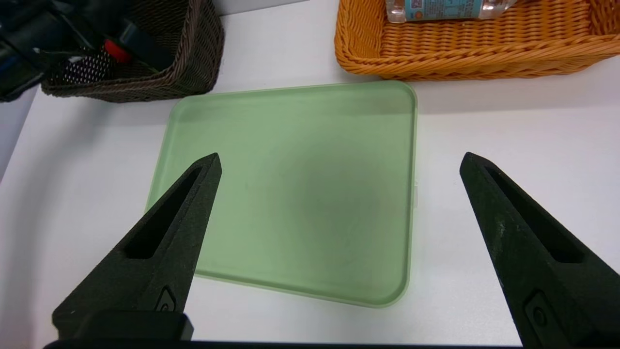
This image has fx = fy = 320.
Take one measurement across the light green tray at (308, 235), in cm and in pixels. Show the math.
Physical size ≈ 27.1 cm
Edges: (276, 289), (284, 89)
Apparent size = √((284 − 276)² + (289 − 89)²) = 200 px
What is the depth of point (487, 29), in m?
0.375
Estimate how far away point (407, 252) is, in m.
0.340
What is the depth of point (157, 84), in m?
0.421
